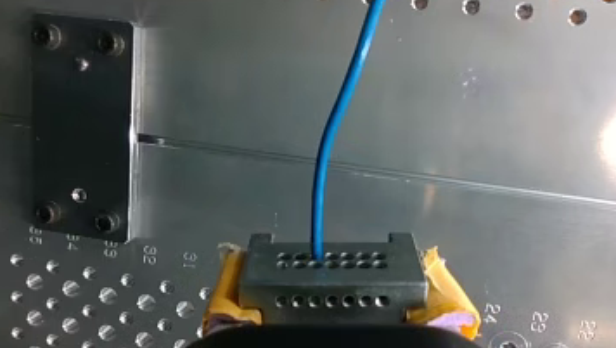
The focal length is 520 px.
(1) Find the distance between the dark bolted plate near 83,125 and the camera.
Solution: Approx. 0.241 m
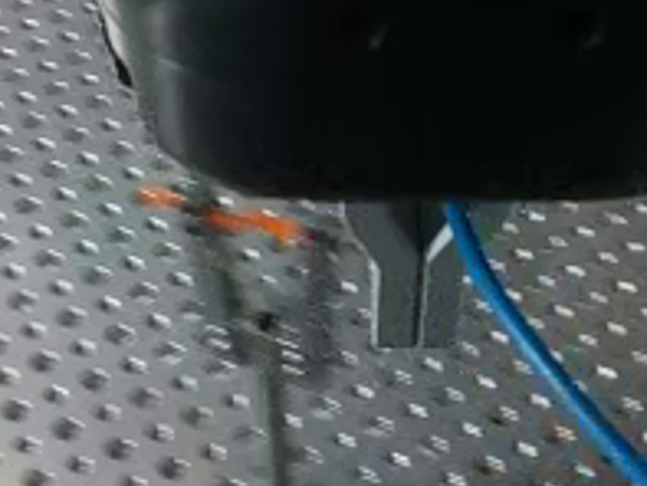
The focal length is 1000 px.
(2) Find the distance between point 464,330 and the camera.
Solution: Approx. 0.369 m
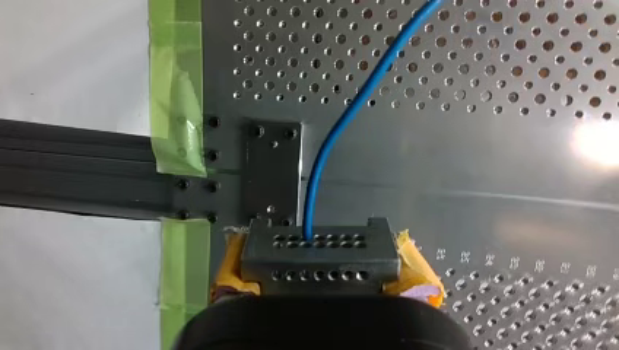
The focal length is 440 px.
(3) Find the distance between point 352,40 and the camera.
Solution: Approx. 0.363 m
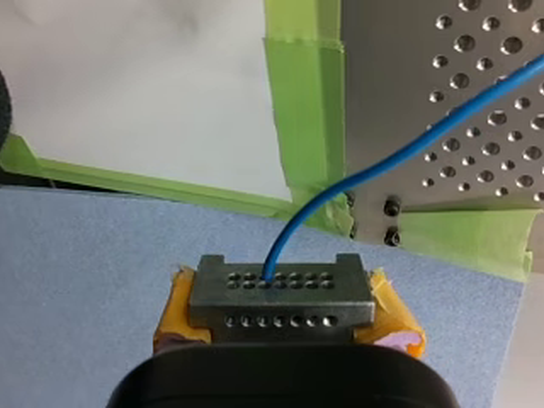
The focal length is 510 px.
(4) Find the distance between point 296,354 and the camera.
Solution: Approx. 0.082 m
